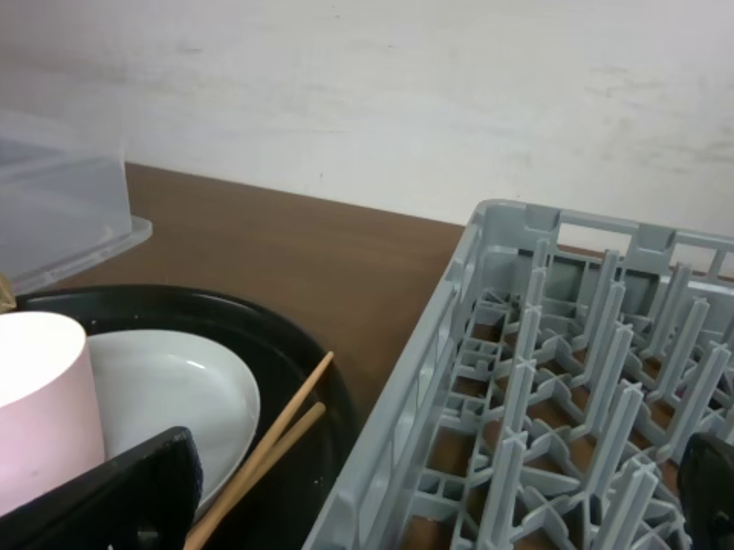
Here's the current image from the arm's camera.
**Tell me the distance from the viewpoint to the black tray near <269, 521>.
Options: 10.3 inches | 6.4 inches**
10.3 inches

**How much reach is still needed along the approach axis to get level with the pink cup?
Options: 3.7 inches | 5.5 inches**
3.7 inches

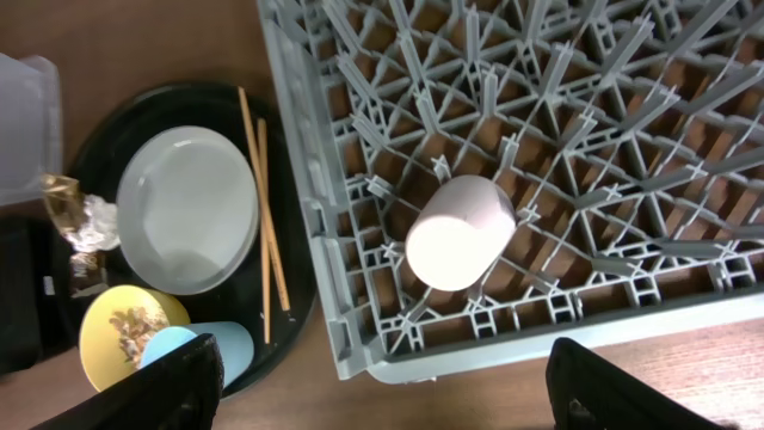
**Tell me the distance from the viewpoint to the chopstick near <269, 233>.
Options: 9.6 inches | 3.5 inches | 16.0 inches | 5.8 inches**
16.0 inches

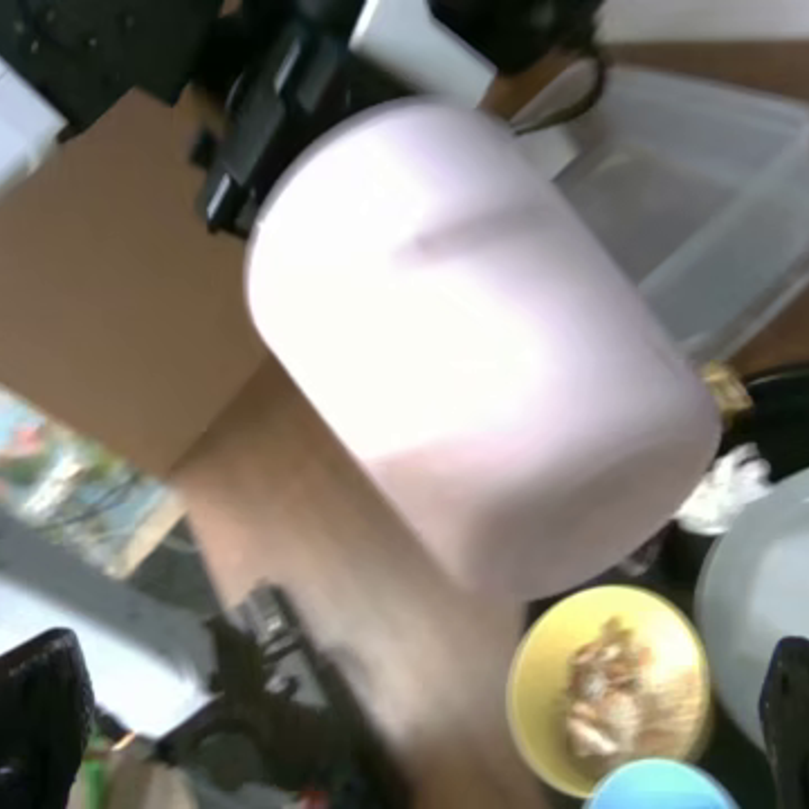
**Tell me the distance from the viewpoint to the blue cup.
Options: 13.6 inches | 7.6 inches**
13.6 inches

